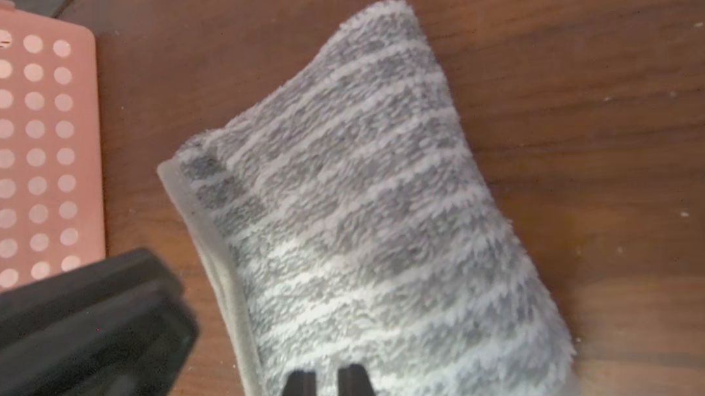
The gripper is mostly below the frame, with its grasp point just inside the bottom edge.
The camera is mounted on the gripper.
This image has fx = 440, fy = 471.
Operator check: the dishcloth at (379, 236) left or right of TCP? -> Right.
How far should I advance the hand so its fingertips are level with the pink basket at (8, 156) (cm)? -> 13.9 cm.
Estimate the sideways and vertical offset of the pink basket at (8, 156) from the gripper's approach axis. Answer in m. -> Left by 0.158 m and down by 0.021 m.
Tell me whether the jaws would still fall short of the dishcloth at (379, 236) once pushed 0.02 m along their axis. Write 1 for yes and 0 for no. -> 1
